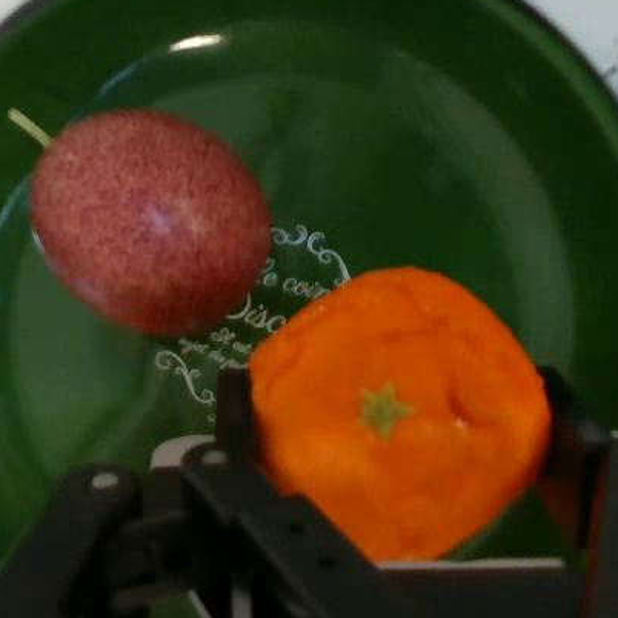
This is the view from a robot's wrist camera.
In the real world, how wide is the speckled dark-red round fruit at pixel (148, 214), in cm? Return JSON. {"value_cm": 6.4}
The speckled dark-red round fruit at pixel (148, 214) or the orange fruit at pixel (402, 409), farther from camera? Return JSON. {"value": "speckled dark-red round fruit"}
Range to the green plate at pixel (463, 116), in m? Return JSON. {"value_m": 0.270}
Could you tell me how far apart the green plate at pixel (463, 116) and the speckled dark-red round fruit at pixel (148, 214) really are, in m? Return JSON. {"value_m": 0.103}
